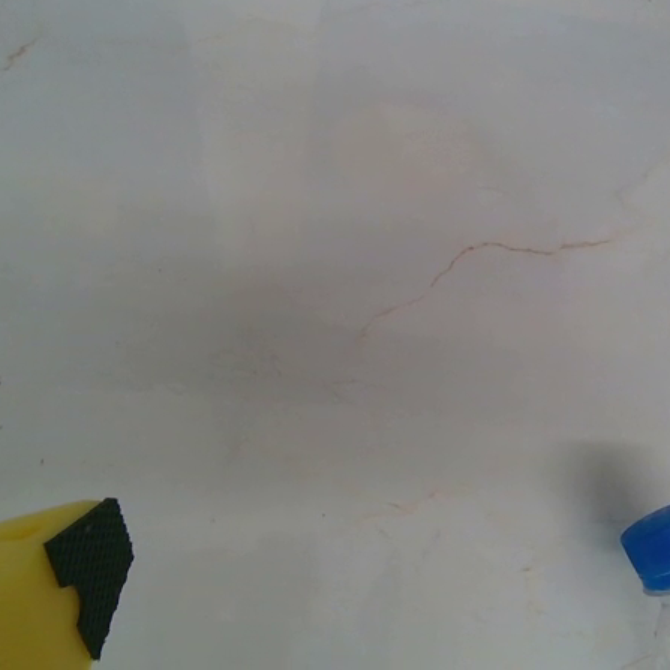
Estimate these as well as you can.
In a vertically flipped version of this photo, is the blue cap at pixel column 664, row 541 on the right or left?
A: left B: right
B

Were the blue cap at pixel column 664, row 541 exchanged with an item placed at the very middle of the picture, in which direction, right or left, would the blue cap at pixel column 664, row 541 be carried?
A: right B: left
B

